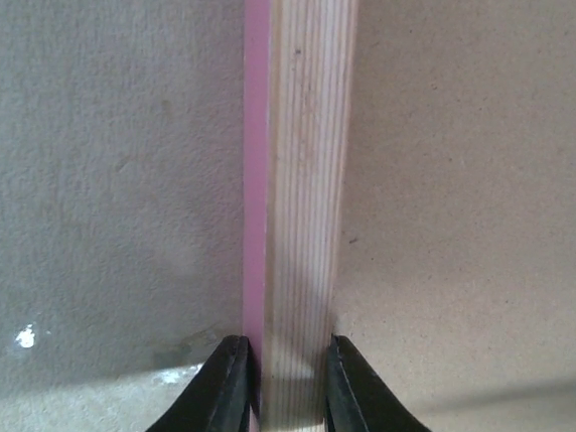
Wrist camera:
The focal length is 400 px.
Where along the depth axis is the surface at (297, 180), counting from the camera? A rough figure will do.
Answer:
7 centimetres
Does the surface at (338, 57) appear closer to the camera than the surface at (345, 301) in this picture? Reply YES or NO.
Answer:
YES
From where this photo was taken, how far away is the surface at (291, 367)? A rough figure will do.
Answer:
8 centimetres
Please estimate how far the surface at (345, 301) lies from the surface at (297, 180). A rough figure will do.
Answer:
4 centimetres
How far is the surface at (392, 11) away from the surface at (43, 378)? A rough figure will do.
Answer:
11 centimetres
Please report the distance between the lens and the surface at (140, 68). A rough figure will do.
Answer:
8 centimetres
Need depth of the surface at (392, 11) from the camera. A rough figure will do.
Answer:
9 centimetres
